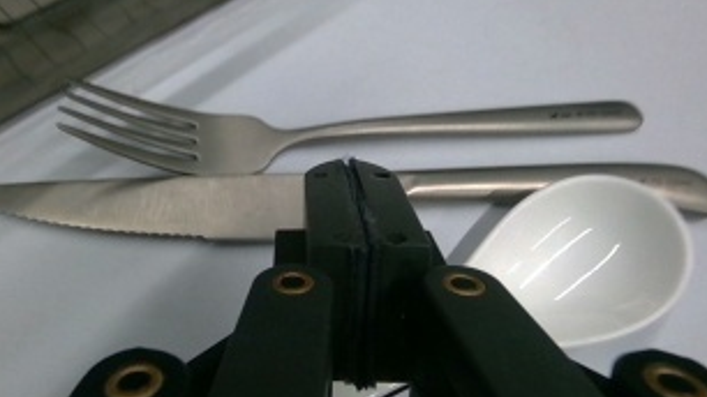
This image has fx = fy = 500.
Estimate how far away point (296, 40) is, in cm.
18.7
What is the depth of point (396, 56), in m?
0.188
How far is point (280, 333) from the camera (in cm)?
6.1
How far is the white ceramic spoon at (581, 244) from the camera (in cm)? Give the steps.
Actual size ~ 5.1 cm
Edges: (526, 196), (660, 314)
Size in the image = sqrt((660 - 526)**2 + (314 - 196)**2) = 179 px
Depth = focal length * actual size / size in the image = 500 * 5.1 / 179 = 14.2 cm
